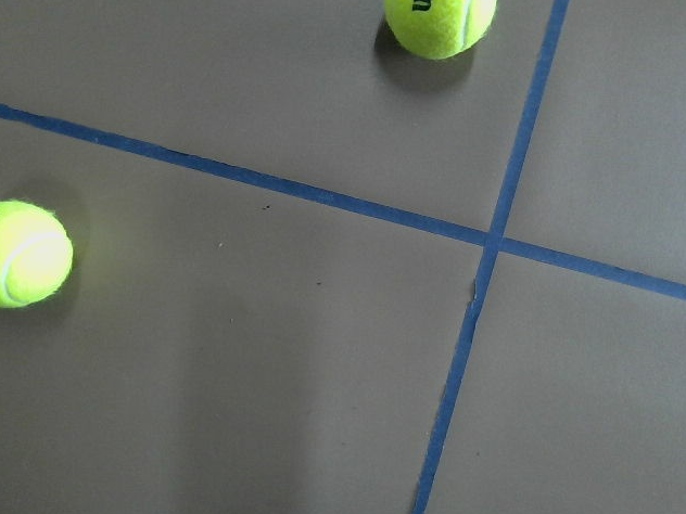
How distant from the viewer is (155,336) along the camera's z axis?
1.169ft

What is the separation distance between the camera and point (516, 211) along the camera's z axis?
13.61 inches

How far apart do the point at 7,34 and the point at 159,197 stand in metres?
0.160

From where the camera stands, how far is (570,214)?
1.130ft

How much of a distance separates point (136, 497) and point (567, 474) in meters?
0.306

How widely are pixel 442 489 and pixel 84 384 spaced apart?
265mm

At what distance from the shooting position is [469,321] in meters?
0.349

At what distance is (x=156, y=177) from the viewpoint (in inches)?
13.91

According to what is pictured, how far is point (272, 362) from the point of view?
1.162 ft

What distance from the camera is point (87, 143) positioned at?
35.4 cm

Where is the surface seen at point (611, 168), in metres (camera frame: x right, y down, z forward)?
(0.184, -0.061, 0.343)

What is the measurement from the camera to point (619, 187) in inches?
13.50

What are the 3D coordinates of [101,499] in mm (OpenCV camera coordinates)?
(-174, 175, 361)

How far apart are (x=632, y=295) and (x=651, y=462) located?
0.118 meters

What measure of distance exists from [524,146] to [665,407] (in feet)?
0.673

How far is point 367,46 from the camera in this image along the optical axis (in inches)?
13.62

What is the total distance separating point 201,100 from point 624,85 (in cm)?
29.1

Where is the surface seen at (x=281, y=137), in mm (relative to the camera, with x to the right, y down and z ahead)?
(-43, -84, 350)
